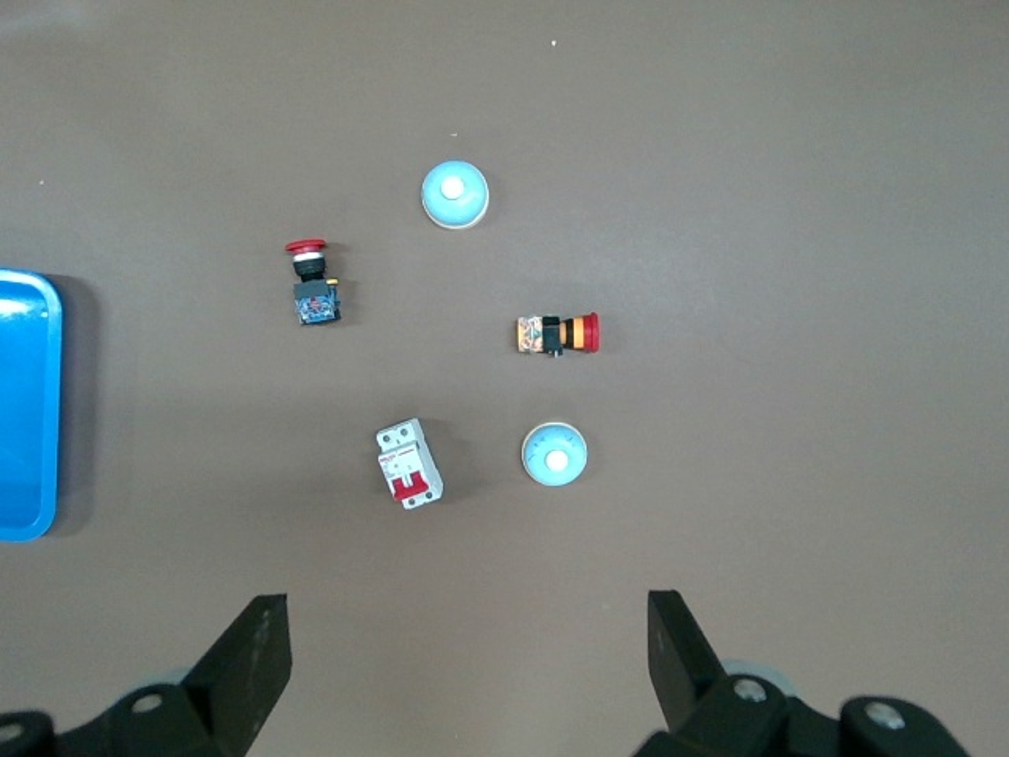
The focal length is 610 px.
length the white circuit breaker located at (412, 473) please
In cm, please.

7.6 cm

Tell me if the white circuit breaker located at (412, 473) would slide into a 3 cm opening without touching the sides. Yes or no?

no

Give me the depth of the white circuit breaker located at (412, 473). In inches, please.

21.5 in

